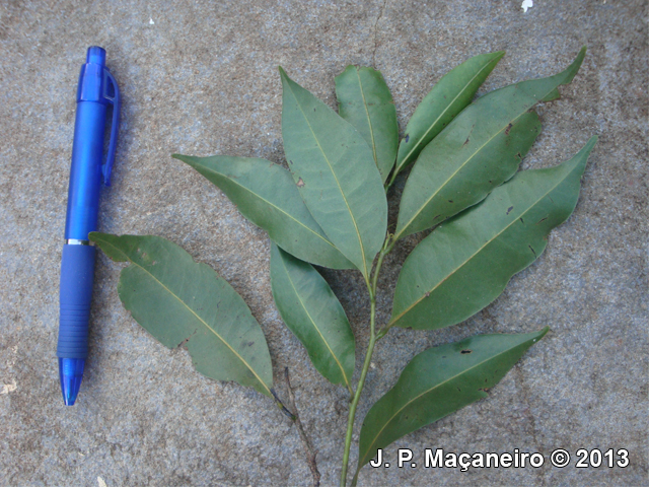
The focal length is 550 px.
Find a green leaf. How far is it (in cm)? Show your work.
Position in the image: (335, 176)
Edges: (280, 68), (367, 277)
Span in pixels = √((367 - 280)² + (277 - 68)²) = 226 px
True span ≈ 8.2 cm
Distance = focal length × true span / span in pixels = 550 × 8.2 / 226 = 20.0 cm
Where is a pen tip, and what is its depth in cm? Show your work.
Position in the image: (70, 378)
Edges: (69, 405), (72, 358)
Span in pixels = √((72 - 69)² + (405 - 358)²) = 47 px
True span ≈ 1.9 cm
Distance = focal length × true span / span in pixels = 550 × 1.9 / 47 = 22.2 cm
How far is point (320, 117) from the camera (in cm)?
19.9
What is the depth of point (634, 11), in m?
0.223
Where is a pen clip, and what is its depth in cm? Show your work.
Position in the image: (115, 125)
Edges: (107, 68), (110, 185)
Span in pixels = √((110 - 107)² + (185 - 68)²) = 117 px
True span ≈ 5.0 cm
Distance = focal length × true span / span in pixels = 550 × 5.0 / 117 = 23.5 cm
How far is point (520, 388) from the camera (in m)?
0.213
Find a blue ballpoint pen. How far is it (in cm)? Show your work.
Position in the image: (84, 214)
Edges: (66, 403), (99, 50)
Span in pixels = √((99 - 66)² + (403 - 50)²) = 355 px
True span ≈ 14.6 cm
Distance = focal length × true span / span in pixels = 550 × 14.6 / 355 = 22.6 cm
